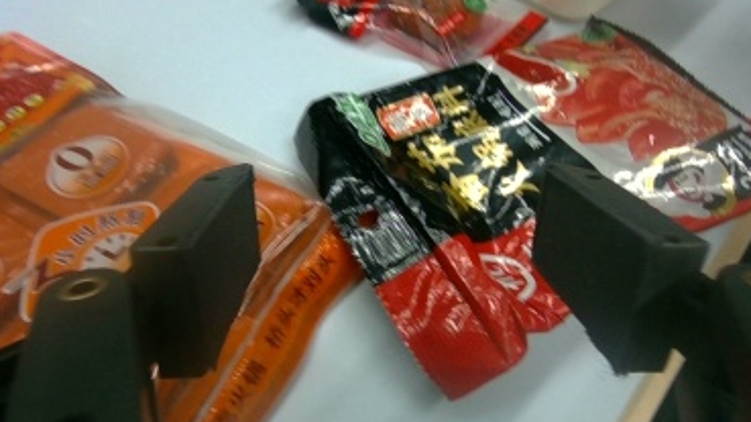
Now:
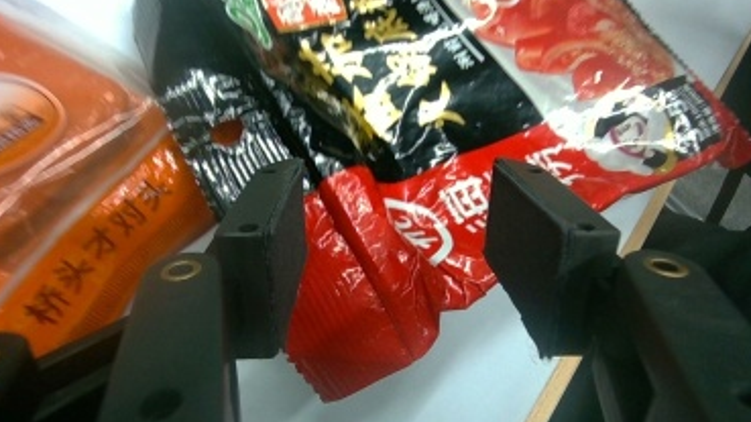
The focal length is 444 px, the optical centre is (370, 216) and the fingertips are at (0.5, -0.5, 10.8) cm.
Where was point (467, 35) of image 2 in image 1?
[533, 122]
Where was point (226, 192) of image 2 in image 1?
[371, 260]
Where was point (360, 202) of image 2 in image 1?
[463, 258]
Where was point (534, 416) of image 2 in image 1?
out of view
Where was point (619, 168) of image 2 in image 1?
[679, 213]
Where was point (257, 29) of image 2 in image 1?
[379, 143]
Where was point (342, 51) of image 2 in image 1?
[439, 147]
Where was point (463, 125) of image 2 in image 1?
[538, 192]
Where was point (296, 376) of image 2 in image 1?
[429, 381]
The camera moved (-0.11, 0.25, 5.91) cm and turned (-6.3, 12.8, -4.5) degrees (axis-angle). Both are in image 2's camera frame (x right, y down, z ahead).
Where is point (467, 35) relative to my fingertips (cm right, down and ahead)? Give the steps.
In image 1: (533, 122)
Lens distortion: small
Without the rotation = (533, 122) rotated by (6.3, -12.8, 4.5) degrees = (439, 85)
Parallax in y = 85 - 35 = 50 px
Pixels from centre = 85 - 216 = -131 px
Depth = (focal length × move down - pixels from centre × move ahead) / parallax = (444 × 0.25 - (-131) × 5.91) / 50 = (111 - (-774.21)) / 50 = 885.21 / 50 = 17.7 cm
Right of the camera = (x - centre x) × depth / focal length = (467 - 370) × 17.7 / 444 = 3.9 cm
Down from the camera = (y - centre y) × depth / focal length = (35 - 216) × 17.7 / 444 = -7.2 cm
Offset = (right, down, depth) - fingertips = (3.9, -7.2, 17.7) - (0.5, -0.5, 10.8) = (3.4, -6.7, 6.9) cm
Is that point where the fingertips would close? no
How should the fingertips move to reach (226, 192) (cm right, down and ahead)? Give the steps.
In image 1: (371, 260)
Lens distortion: small
Without the rotation = (371, 260) rotated by (6.3, -12.8, 4.5) degrees = (269, 207)
Parallax in x = 269 - 226 = 43 px
Pixels from centre = 269 - 370 = -101 px
Depth = (focal length × move right - pixels from centre × move ahead) / parallax = (444 × (-0.11) - (-101) × 5.91) / 43 = (-48.84 - (-596.91)) / 43 = 548.07 / 43 = 12.7 cm
Right of the camera = (x - centre x) × depth / focal length = (226 - 370) × 12.7 / 444 = -4.1 cm
Down from the camera = (y - centre y) × depth / focal length = (192 - 216) × 12.7 / 444 = -0.7 cm
Offset = (right, down, depth) - fingertips = (-4.1, -0.7, 12.7) - (0.5, -0.5, 10.8) = (-4.6, -0.2, 1.9) cm
Is that point where the fingertips would close? no
